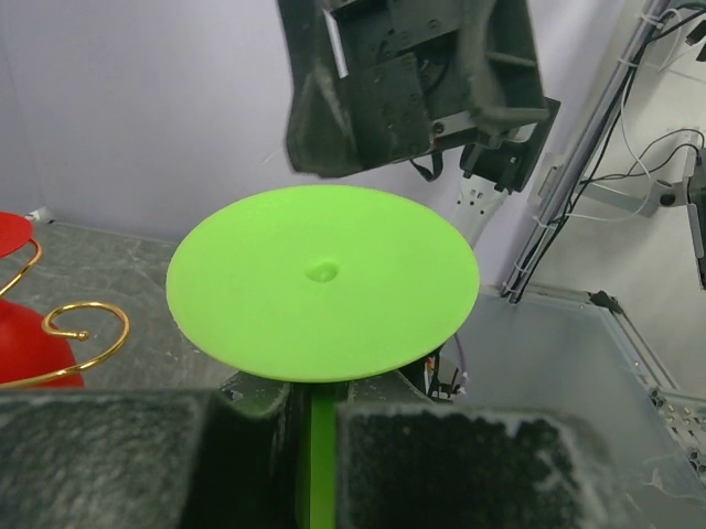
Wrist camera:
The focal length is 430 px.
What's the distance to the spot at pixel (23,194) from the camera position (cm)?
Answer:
Its depth is about 84.8 cm.
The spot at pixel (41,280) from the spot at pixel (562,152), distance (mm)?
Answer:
It's about 939 mm.
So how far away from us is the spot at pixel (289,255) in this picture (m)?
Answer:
Somewhere near 0.103 m.
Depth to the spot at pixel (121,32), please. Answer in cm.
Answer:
70.2 cm, roughly.
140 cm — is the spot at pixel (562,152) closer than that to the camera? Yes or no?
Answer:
Yes
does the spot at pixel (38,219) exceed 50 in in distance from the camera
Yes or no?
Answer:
No
